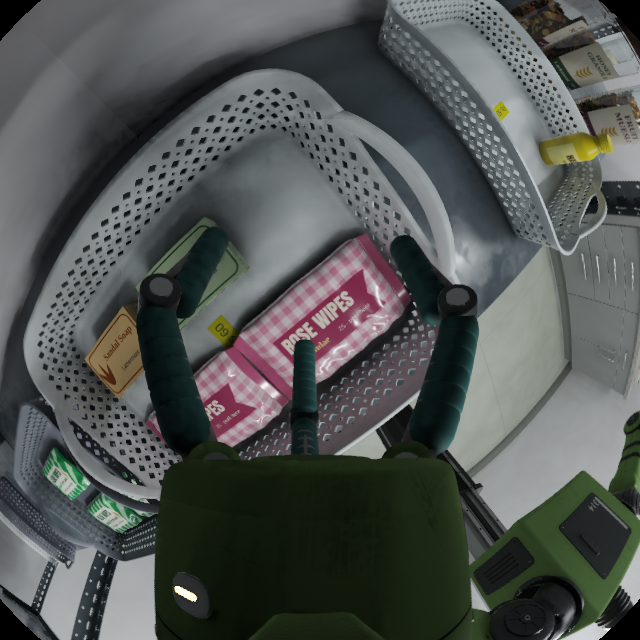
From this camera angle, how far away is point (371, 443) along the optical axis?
1465 mm

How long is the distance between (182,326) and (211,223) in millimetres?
86

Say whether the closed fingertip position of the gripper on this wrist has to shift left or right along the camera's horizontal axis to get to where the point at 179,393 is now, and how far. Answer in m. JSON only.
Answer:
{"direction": "left", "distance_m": 0.028}

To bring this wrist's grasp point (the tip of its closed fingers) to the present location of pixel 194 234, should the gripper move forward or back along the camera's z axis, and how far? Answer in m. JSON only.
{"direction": "forward", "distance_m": 0.043}

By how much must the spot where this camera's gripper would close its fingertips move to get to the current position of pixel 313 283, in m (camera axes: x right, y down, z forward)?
(0.001, -0.013, 0.076)

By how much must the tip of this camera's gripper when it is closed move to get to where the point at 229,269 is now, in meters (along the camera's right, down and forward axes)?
(-0.062, -0.022, 0.055)

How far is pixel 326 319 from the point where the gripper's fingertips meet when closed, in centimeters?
8.6

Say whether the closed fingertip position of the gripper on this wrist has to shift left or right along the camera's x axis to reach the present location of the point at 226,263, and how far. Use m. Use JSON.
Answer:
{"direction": "left", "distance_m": 0.065}

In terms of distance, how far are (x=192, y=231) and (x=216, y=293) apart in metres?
0.05

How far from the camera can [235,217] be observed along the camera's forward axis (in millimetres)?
200

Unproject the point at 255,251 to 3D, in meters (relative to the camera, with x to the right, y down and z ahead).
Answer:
(-0.056, -0.059, 0.212)

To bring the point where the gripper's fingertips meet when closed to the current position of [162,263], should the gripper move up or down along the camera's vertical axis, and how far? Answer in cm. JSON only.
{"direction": "up", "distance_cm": 2.8}

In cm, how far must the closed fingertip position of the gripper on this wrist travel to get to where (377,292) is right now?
10.2

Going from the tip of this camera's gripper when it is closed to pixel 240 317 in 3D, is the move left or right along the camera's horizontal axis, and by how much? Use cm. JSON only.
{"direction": "left", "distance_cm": 6.6}

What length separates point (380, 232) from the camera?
0.663 feet

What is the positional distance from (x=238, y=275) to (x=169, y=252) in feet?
0.20

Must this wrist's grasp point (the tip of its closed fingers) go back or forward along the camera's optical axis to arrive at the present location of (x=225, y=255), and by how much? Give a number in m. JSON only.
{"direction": "forward", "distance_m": 0.051}

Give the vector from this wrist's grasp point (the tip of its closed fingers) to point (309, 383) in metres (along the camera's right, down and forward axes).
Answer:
(0.000, 0.053, 0.013)

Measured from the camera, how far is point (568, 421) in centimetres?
140.4

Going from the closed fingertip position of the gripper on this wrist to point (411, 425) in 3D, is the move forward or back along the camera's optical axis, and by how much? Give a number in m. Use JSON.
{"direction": "back", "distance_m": 0.068}
